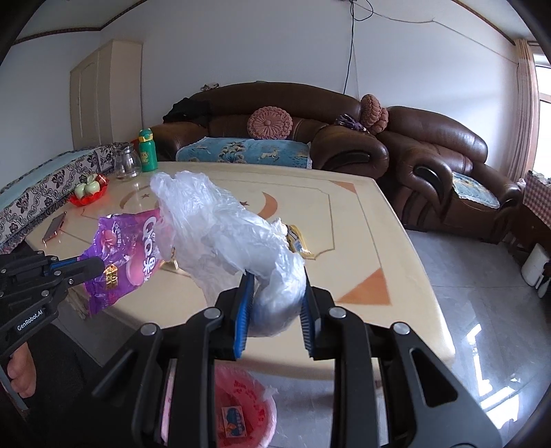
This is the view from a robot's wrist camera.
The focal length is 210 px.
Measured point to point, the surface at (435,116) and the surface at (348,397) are 2.278 m apart.
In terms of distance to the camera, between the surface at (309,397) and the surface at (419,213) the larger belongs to the surface at (419,213).
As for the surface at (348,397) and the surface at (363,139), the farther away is the surface at (363,139).
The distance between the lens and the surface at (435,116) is 1.400 m.
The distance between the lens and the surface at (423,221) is 1.270 m.
